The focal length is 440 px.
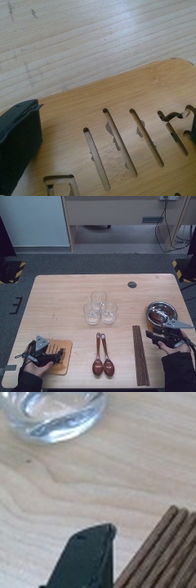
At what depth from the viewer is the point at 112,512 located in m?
0.23

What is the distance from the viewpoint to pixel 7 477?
0.26m

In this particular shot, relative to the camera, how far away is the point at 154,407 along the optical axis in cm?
27.5

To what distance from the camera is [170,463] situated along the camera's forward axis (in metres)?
0.24

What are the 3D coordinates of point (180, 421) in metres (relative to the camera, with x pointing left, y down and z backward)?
(-0.050, -0.040, -0.261)

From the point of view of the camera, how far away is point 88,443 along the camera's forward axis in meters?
0.27

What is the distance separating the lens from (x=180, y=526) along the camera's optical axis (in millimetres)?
207

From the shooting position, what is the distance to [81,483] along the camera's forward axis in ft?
0.81

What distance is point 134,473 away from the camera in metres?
0.24

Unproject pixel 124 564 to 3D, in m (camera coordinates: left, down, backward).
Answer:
(-0.013, 0.035, -0.204)

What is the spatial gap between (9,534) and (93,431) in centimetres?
8.3

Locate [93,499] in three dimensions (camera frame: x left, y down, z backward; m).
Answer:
(0.001, 0.006, -0.236)

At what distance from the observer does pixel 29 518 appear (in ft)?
0.78
